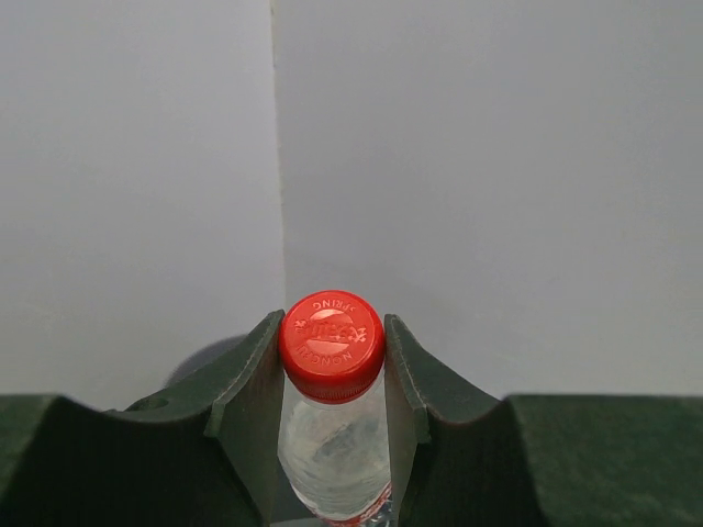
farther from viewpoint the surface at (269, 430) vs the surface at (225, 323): The surface at (225, 323).
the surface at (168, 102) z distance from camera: 38.4 centimeters.
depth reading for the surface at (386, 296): 54.8 centimeters.
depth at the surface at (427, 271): 49.8 centimeters.
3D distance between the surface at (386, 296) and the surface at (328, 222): 11.9 centimeters.
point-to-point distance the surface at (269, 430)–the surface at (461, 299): 40.3 centimeters.
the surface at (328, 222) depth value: 54.5 centimeters.
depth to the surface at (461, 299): 48.8 centimeters.
